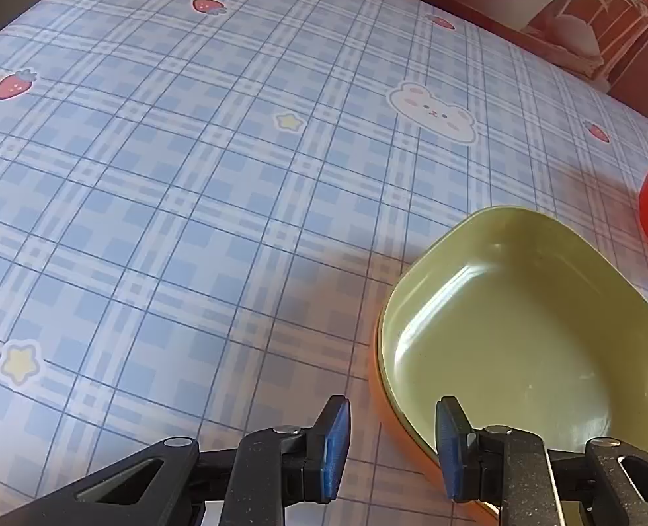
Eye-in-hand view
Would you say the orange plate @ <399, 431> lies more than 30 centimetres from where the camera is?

nope

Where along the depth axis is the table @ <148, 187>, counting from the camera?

Close to 21.8 centimetres.

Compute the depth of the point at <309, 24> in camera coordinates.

34.6 centimetres.

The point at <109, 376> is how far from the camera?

I'd estimate 16.6 centimetres.

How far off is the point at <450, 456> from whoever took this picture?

Looks like 10.1 centimetres.

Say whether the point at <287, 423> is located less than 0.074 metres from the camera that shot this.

nope

